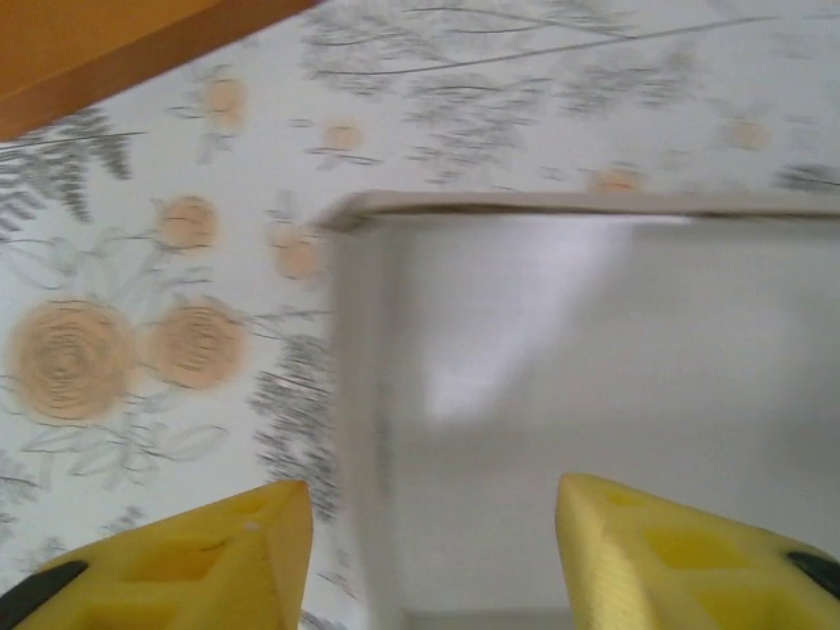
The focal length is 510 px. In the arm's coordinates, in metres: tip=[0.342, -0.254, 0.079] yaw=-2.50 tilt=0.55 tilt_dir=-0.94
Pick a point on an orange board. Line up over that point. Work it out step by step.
Orange board: pixel (92, 53)
Going straight down, the gripper lands at: (431, 445)
Gap right in the picture ~ -0.100 m
Gap up in the picture ~ 0.120 m
Picture right, in the arm's axes = (cos(yaw), sin(yaw)) = (cos(-2.50), sin(-2.50)) = (-0.801, -0.598)
Picture up, in the arm's axes = (-sin(yaw), cos(yaw)) = (0.598, -0.801)
Move = gap right * picture right + gap up * picture up = -0.100 * (-0.801, -0.598) + 0.120 * (0.598, -0.801) = (0.152, -0.036) m
Target = tip + move = (0.342, -0.254) + (0.152, -0.036) = (0.494, -0.290) m
Length of the move = sqrt(0.152**2 + (-0.036)**2) = 0.156 m
Lined up already (within 0.02 m)? 0.156 >= 0.02, so no
